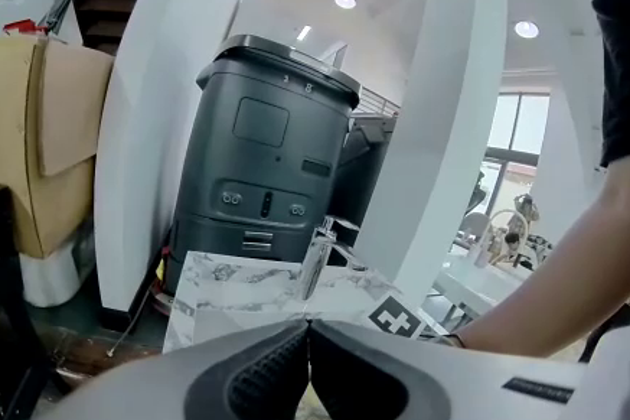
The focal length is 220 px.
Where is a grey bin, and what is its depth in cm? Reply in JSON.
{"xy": [263, 158], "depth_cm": 65.7}
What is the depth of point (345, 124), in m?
0.77
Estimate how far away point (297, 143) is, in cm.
68.8
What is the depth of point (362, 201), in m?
1.02
